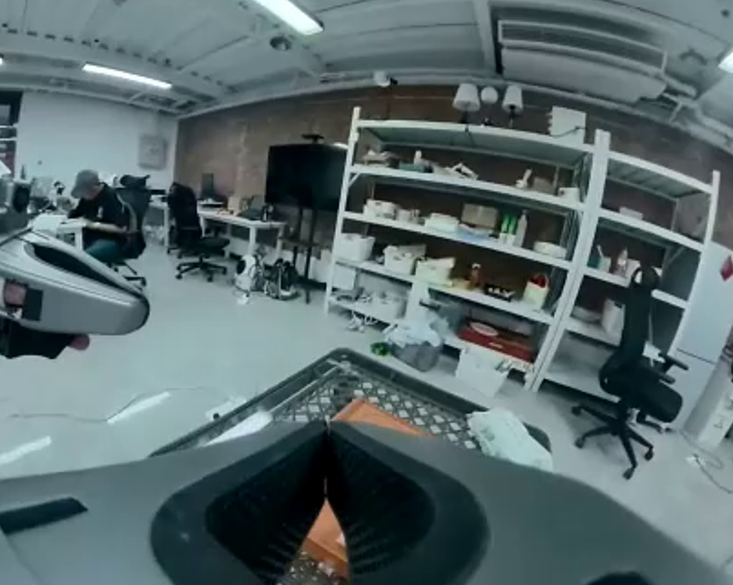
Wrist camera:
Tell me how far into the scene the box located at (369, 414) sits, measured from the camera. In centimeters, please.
Around 47.9 cm

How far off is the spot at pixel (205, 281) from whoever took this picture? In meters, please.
Around 2.830 m

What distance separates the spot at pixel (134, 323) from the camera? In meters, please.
Around 0.130 m

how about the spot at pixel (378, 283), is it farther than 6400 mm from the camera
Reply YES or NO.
NO

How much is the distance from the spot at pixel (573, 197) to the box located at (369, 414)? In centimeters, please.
Around 207.3 cm

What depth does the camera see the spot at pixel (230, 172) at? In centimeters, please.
Around 380.2 cm

